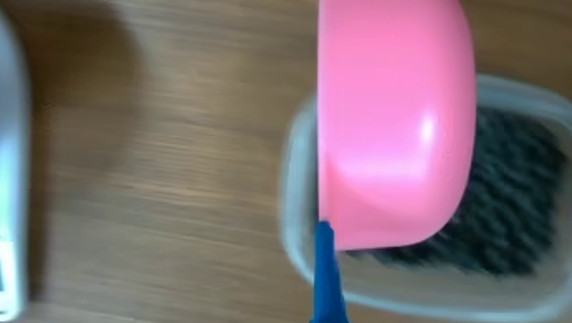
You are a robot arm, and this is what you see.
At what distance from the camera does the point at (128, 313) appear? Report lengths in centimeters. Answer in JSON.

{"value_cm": 36.9}

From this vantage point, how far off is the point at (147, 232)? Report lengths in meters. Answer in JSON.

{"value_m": 0.358}

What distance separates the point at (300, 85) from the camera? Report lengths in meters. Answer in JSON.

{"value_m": 0.332}

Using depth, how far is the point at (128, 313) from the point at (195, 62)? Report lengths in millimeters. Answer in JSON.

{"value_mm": 173}

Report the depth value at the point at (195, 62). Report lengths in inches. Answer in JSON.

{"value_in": 13.3}

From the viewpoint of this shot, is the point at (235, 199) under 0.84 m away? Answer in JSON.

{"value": true}

